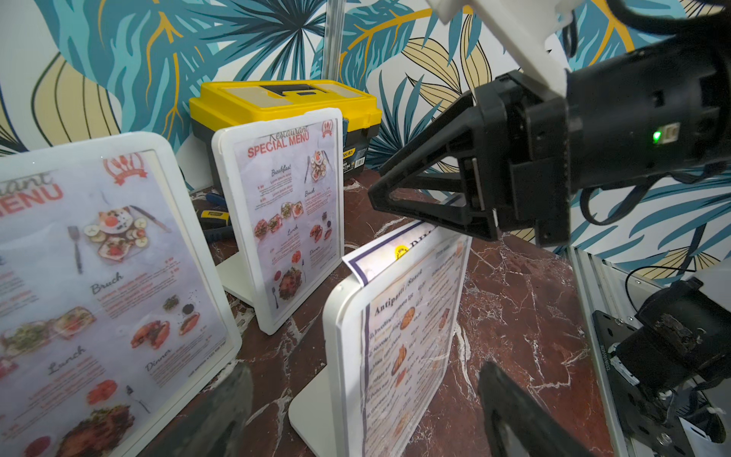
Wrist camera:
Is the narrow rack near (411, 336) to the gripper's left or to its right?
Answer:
Right, as far as I can tell.
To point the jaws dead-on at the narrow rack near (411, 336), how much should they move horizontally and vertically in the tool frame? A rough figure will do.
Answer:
Go 0.03 meters to the right and 0.06 meters down.
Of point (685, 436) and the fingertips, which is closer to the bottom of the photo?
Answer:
Point (685, 436) is nearer the bottom of the photo than the fingertips.
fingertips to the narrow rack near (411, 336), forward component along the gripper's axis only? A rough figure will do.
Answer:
Approximately 0.07 meters.
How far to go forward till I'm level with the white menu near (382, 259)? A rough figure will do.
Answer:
Approximately 0.04 meters.
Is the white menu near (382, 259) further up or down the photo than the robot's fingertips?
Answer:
In the photo, the white menu near (382, 259) appears further up.
